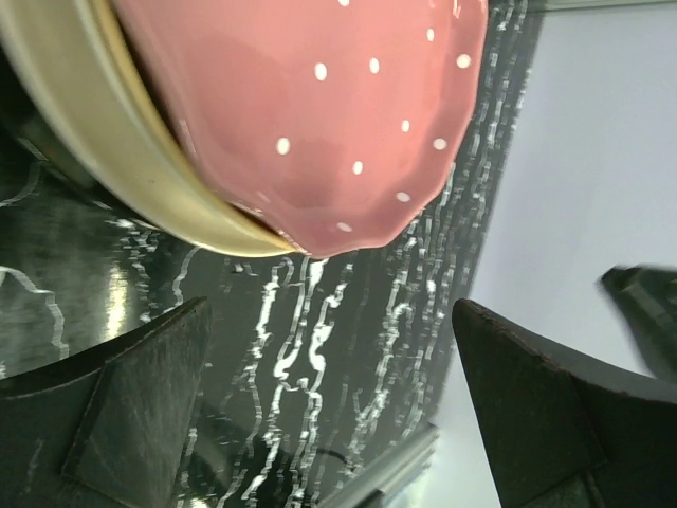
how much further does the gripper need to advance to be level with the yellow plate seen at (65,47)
1.1 inches.

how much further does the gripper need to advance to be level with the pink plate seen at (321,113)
2.7 inches.

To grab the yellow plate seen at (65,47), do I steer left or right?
Left.

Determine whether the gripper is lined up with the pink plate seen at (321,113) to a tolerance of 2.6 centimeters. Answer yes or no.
No.

